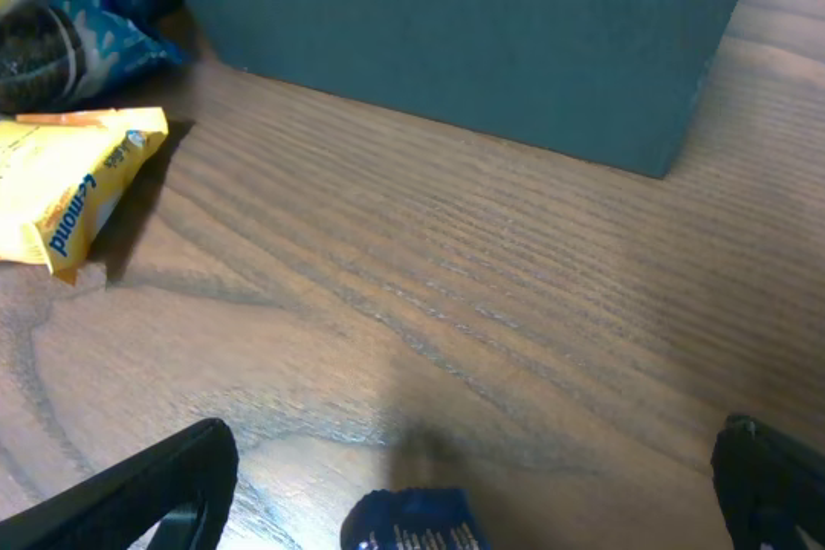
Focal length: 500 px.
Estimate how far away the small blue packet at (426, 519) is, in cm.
12.3
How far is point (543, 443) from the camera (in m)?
0.14
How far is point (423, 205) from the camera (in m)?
0.19
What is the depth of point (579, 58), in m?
0.15
